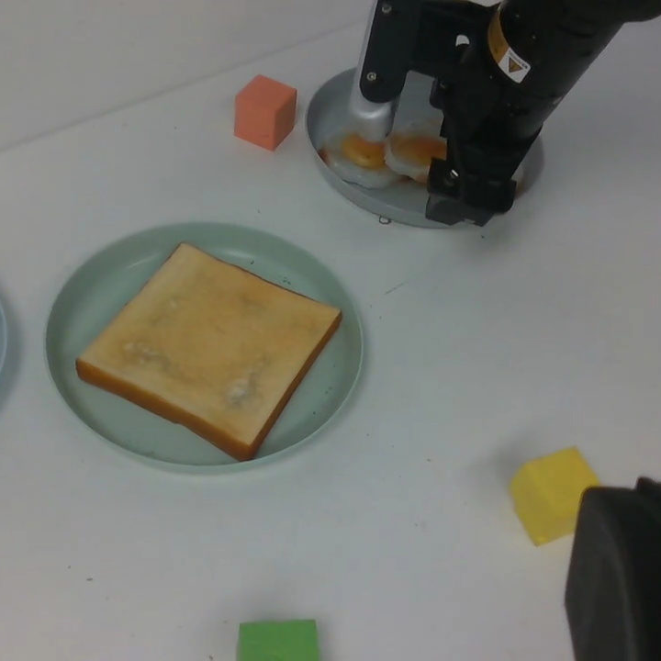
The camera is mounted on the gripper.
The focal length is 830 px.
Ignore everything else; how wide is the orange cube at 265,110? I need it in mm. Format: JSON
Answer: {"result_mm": 49}
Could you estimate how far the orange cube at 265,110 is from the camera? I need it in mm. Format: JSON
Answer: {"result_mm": 609}
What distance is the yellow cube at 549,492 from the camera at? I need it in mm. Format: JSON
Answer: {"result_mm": 433}
